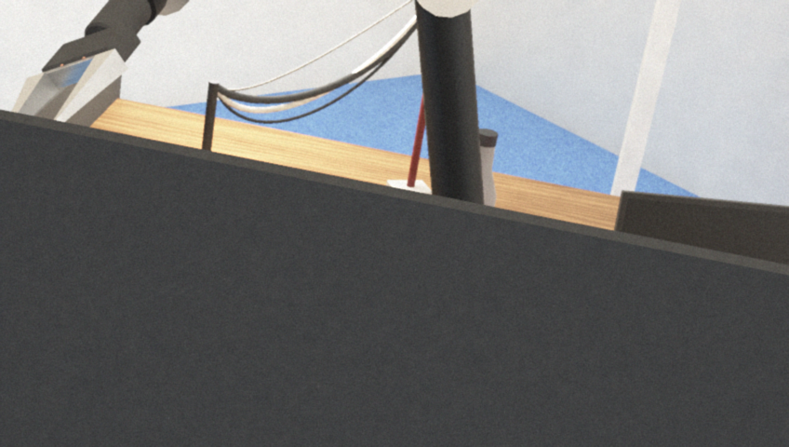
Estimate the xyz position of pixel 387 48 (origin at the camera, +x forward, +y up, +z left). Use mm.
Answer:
(2242, 270, 11)

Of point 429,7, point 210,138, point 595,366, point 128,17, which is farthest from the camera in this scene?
point 210,138

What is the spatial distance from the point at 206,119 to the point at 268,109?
0.10m

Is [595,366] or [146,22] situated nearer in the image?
[595,366]

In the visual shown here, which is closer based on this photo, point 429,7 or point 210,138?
point 429,7

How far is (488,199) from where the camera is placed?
2.04 m

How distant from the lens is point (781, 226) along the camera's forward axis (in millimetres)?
2008

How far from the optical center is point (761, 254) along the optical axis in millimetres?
2017

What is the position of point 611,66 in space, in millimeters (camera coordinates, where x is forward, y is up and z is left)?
(4531, 491, -681)

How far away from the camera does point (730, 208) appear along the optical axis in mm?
1988

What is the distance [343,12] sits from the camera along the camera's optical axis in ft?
15.26

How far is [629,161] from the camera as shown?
3412 mm

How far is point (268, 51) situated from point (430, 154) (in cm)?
293.3

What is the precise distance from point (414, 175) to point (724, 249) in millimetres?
563

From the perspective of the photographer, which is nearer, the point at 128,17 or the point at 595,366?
the point at 595,366

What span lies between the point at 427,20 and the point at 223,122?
1039 millimetres

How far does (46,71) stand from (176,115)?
0.90 m

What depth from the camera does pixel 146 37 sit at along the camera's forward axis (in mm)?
4186

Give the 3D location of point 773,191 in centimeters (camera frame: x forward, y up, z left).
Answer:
(415.5, 9.2, -108.9)

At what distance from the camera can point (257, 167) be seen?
1146mm

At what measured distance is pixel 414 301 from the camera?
1.17 m

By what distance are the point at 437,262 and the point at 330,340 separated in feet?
0.38

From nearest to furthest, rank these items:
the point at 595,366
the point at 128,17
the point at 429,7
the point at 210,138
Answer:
1. the point at 595,366
2. the point at 429,7
3. the point at 128,17
4. the point at 210,138
